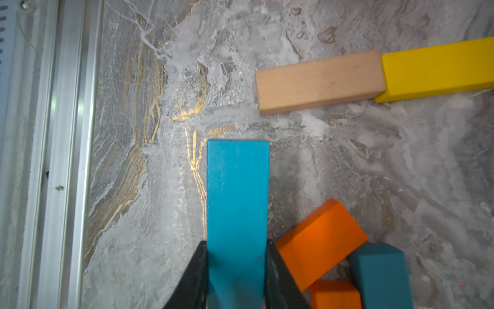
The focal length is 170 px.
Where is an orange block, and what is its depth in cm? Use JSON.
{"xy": [328, 235], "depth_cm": 11.3}
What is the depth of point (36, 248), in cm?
15.1
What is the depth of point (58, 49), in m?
0.166
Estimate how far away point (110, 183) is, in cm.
15.0
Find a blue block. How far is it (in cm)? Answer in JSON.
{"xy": [237, 159], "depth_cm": 8.3}
